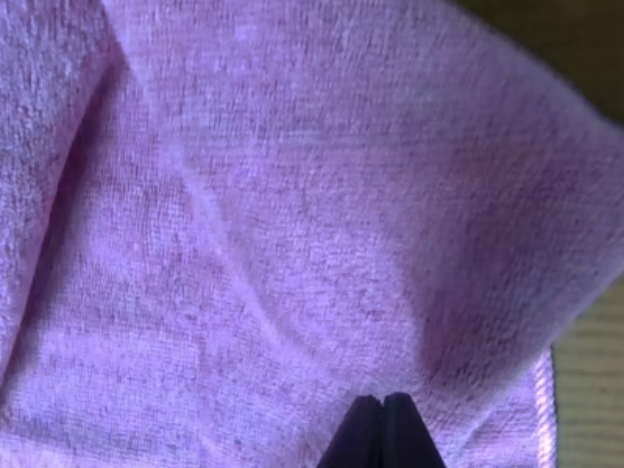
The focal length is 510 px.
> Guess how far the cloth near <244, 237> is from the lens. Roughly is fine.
~14cm
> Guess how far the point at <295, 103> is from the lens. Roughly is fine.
~13cm
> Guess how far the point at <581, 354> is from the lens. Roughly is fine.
~13cm
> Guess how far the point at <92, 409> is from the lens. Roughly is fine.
~18cm
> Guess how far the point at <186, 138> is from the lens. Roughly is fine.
~14cm
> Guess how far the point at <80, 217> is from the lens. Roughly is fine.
~16cm
